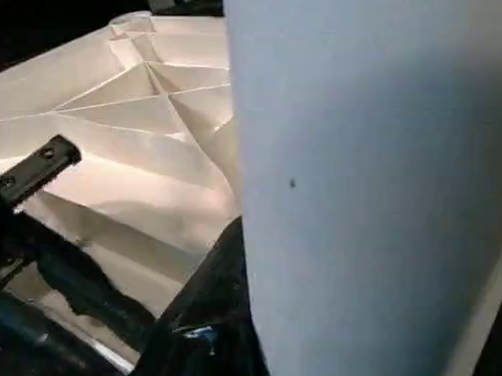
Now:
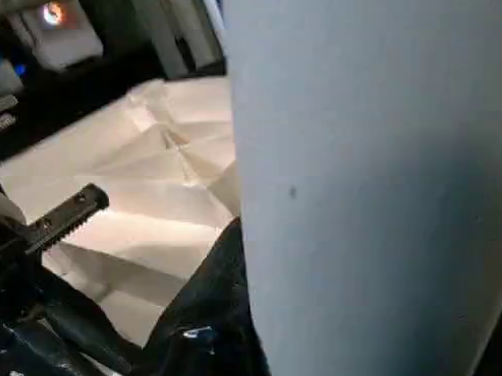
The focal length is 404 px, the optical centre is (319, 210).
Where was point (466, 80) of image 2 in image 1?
out of view
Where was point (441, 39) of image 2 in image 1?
out of view
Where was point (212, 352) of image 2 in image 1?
on the gripper
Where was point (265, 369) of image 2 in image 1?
on the gripper
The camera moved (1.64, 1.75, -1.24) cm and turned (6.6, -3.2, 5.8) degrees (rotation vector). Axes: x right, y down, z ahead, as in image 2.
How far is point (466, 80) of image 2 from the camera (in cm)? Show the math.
In image 1: out of view, so can't triangulate
Depth by eye ≈ 3.9 cm
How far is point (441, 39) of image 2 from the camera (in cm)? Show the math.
In image 1: out of view, so can't triangulate
Depth by eye ≈ 3.7 cm
